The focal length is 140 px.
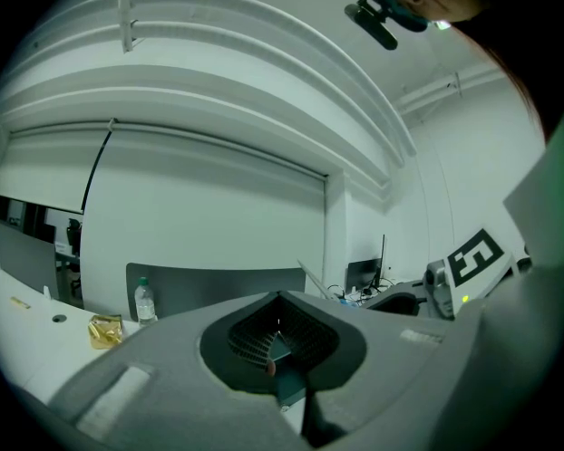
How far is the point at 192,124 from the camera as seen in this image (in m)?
0.651

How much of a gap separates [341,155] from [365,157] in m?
0.311

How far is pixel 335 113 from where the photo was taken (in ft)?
3.369

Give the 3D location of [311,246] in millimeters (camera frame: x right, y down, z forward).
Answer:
(245, 178, 1116)

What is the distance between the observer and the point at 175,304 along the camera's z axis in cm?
40.7

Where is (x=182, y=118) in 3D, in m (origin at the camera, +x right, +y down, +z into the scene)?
(-0.601, -0.653, 0.586)

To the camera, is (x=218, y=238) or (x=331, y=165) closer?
(x=218, y=238)

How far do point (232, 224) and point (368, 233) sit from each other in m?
1.353

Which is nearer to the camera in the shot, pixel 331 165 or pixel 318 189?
pixel 331 165

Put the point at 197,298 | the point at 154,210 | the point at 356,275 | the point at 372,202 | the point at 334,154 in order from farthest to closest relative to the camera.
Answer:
the point at 372,202, the point at 334,154, the point at 356,275, the point at 154,210, the point at 197,298

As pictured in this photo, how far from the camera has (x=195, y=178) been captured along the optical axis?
0.722 meters

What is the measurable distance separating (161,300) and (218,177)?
0.721 meters

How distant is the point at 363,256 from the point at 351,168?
35.09 inches

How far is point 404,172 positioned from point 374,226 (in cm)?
95.8

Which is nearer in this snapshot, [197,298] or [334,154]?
[197,298]

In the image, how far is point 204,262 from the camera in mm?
713

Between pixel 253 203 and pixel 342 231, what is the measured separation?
73.8 centimetres

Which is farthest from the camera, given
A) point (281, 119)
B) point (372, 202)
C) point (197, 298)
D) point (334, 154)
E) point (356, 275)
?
point (372, 202)

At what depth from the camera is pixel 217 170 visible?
2.601 ft

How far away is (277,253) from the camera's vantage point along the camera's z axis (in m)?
0.953

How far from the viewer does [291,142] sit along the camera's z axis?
864 mm

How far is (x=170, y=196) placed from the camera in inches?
25.30

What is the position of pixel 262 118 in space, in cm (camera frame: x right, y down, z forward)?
(-12.6, -70.2, 75.0)
